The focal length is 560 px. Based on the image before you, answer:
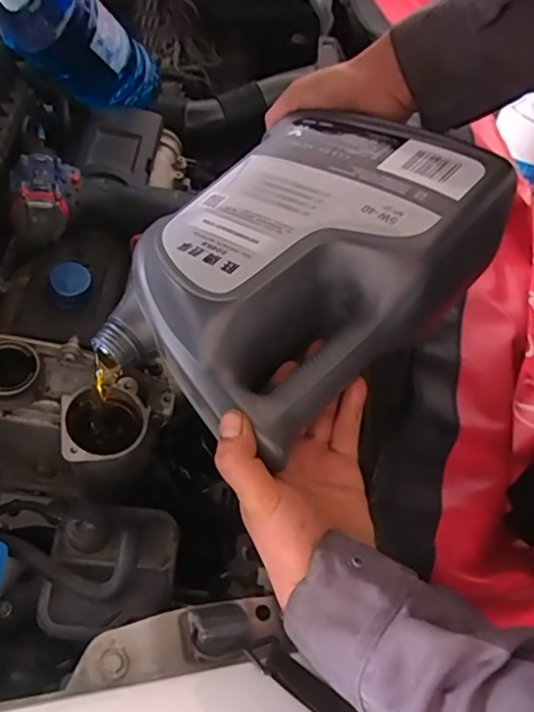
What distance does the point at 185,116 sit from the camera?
81.1 centimetres

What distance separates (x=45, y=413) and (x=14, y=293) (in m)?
0.16

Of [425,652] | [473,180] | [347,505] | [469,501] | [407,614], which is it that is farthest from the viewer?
[469,501]

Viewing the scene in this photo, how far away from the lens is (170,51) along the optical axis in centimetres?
107.3

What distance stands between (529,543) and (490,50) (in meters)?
0.39

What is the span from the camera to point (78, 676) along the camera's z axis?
1.027 ft

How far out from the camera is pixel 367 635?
0.29 metres

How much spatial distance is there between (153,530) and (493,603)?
0.813 ft

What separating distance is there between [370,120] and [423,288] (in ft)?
0.55

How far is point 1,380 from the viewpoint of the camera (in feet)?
1.46

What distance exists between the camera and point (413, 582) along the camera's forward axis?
1.054ft

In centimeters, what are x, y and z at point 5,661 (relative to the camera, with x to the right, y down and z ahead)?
(-22.8, 26.7, 44.0)

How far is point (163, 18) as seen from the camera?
108.1 cm

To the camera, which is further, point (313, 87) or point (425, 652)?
point (313, 87)

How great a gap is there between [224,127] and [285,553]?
0.69 metres

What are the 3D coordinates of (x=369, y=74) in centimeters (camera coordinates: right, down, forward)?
(7.8, -22.8, 49.2)

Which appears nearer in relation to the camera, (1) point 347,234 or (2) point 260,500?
(2) point 260,500

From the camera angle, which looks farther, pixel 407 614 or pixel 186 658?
pixel 186 658

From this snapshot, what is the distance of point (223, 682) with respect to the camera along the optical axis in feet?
1.00

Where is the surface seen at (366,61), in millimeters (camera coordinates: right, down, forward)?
(75, -238, 491)

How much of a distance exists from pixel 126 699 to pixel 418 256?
32.6 centimetres

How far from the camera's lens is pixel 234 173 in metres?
0.47

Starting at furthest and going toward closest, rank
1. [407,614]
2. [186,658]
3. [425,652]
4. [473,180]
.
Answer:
1. [473,180]
2. [186,658]
3. [407,614]
4. [425,652]
